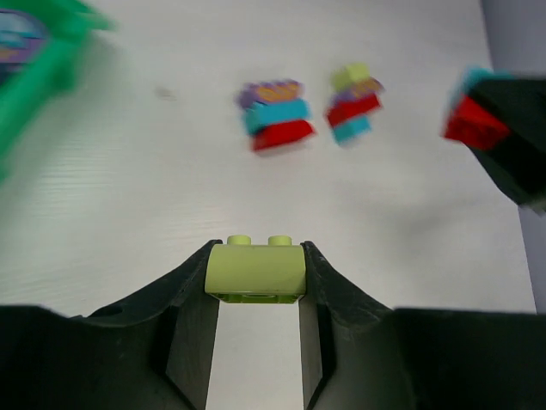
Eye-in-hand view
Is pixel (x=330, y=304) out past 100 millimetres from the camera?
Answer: no
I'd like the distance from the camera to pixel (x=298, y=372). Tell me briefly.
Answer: I'd say 342 millimetres.
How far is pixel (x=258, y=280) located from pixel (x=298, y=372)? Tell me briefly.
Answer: My estimate is 275 millimetres.
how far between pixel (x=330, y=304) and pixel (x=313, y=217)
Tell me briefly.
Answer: Around 299 millimetres.
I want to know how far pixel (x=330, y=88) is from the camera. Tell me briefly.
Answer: Looks like 416 millimetres.
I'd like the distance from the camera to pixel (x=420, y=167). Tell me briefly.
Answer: Depth: 486 millimetres.
